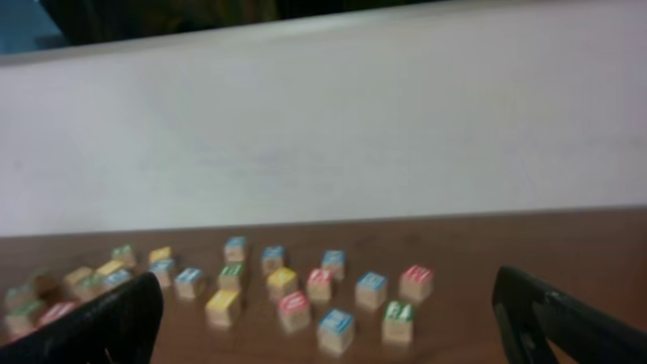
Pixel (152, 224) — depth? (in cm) 70.1 centimeters
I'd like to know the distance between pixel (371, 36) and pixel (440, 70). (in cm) 13.0 centimeters
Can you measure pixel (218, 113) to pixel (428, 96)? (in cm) 38.0 centimeters
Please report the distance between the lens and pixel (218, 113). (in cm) 61.1 centimeters
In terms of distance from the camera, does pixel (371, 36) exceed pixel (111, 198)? no
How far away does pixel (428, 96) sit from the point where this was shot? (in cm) 57.3 centimeters
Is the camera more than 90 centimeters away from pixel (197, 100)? no
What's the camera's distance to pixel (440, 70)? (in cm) 55.8 centimeters
